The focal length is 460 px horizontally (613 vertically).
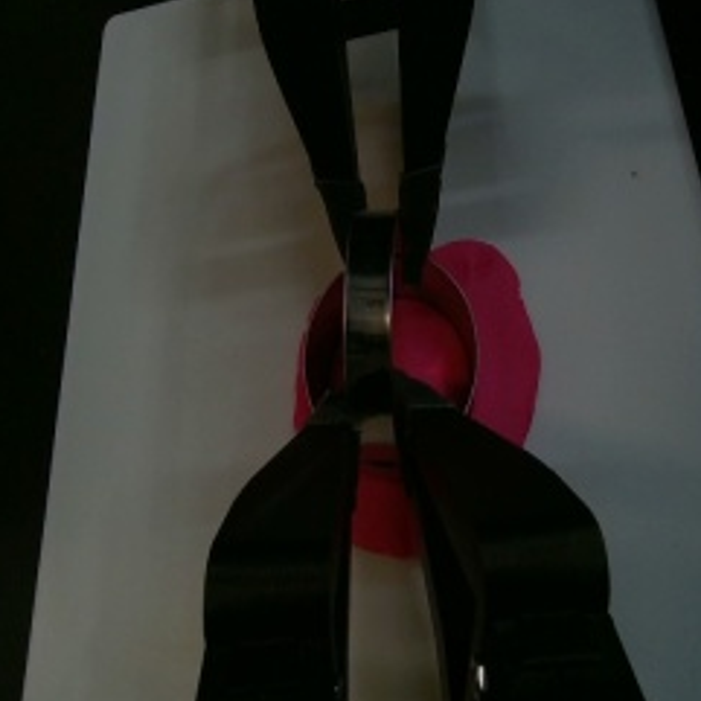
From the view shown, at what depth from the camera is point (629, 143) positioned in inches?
6.44

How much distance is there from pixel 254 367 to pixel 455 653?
101 mm

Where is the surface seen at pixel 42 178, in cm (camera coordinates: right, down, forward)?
(-13.6, -5.7, 20.1)

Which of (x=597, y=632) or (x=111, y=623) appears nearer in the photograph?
(x=597, y=632)

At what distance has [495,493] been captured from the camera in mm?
81

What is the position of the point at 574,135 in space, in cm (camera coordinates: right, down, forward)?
(8.3, -6.0, 16.7)

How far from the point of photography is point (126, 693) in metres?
0.153

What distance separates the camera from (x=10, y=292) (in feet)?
0.629

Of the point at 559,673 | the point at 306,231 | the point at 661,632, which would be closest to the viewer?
the point at 559,673

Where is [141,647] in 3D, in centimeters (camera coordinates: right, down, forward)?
(-7.2, 7.7, 15.5)

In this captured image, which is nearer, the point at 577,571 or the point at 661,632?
the point at 577,571

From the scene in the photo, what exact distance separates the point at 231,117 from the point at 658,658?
0.209m

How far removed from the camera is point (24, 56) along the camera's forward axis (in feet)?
0.708

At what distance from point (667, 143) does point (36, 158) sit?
0.845ft

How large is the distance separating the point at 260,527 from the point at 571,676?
5.0 centimetres

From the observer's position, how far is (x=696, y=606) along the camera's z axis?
5.26 inches

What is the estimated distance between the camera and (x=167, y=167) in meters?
0.192

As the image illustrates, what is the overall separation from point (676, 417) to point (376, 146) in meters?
0.126

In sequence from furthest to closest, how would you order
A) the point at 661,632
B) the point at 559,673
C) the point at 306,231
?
the point at 306,231 > the point at 661,632 > the point at 559,673

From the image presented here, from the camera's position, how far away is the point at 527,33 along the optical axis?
178mm

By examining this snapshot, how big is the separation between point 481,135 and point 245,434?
12.2 cm

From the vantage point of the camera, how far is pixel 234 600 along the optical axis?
70 mm

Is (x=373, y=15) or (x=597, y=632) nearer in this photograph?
(x=597, y=632)
